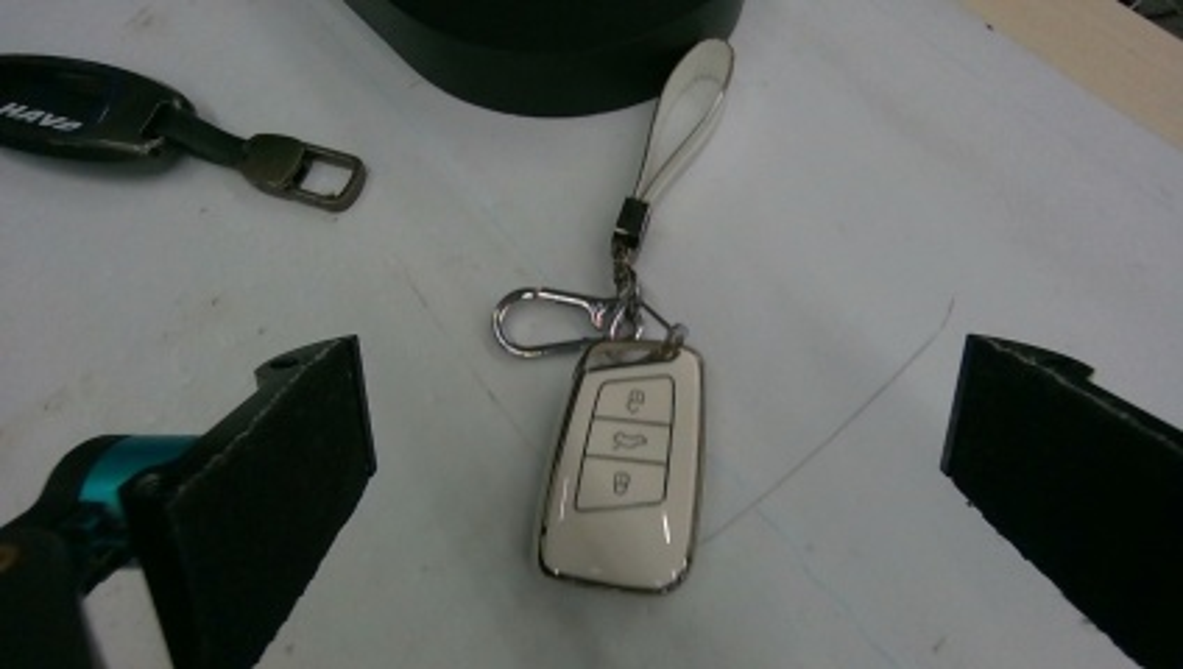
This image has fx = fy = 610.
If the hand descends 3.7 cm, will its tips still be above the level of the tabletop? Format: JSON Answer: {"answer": true}
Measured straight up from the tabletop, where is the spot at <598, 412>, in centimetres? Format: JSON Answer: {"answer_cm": 1.6}
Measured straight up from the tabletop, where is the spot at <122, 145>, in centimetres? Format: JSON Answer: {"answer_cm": 1.6}
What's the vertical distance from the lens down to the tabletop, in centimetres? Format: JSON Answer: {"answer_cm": 17.3}
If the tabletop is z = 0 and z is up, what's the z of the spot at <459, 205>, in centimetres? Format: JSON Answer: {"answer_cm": 0.0}
